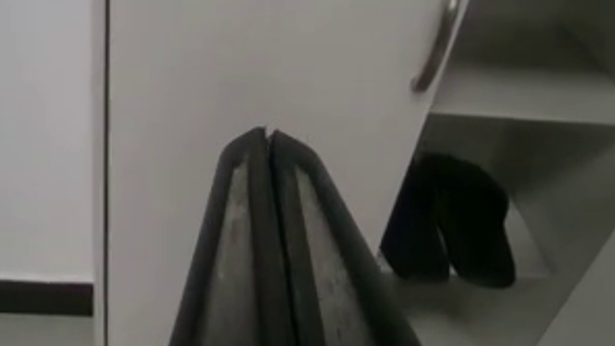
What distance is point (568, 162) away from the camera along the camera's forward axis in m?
0.745

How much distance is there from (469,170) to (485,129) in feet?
0.296

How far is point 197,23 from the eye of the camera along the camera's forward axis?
42.3 centimetres

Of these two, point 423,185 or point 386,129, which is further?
point 423,185

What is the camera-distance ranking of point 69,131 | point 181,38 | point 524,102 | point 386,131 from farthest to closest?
point 69,131, point 524,102, point 386,131, point 181,38

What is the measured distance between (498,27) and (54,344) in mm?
706

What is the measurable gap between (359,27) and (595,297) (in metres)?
0.392

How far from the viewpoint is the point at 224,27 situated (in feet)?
1.407

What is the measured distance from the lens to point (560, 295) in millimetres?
739

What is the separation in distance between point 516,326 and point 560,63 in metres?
0.305

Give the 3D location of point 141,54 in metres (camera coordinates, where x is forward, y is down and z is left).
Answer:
(0.427, -0.076, 0.107)

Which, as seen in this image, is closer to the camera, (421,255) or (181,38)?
(181,38)

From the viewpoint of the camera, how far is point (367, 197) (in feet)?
1.800

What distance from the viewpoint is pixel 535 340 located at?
77.5 centimetres

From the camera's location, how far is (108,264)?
539 millimetres

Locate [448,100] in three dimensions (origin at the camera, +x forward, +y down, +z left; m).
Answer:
(0.586, -0.060, -0.114)

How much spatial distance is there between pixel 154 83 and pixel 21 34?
33.1 cm

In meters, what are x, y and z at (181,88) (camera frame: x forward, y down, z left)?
(0.449, -0.057, 0.086)

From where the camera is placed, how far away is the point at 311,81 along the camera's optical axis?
18.45 inches

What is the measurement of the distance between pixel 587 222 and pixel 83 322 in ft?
2.206

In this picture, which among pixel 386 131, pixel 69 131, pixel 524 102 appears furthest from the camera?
pixel 69 131

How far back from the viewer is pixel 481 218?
77.6 centimetres

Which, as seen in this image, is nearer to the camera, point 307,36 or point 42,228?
point 307,36
